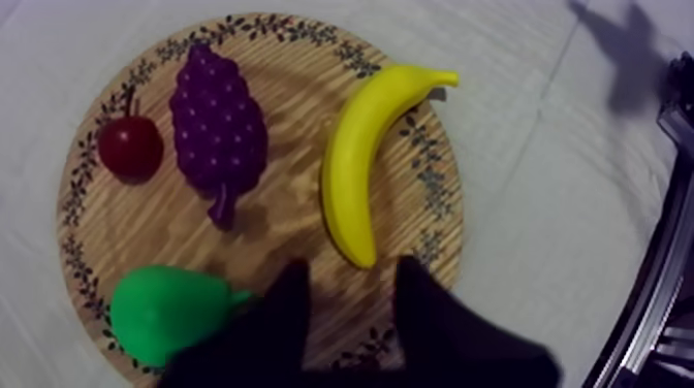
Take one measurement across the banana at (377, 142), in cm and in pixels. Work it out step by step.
Real size ≈ 13.4 cm
Endpoints: (333, 239), (413, 66)
Size in pixels = √((413 − 333)² + (239 − 66)²) = 191 px
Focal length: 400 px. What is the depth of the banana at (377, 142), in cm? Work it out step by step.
Distance from the camera = focal length × real size ÷ size in pixels = 400 × 13.4 ÷ 191 = 28.1 cm
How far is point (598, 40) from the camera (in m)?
0.33
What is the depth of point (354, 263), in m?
0.29
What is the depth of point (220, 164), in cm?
25.8
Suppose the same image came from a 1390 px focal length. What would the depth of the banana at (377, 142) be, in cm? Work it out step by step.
Distance from the camera = focal length × real size ÷ size in pixels = 1390 × 13.4 ÷ 191 = 97.5 cm
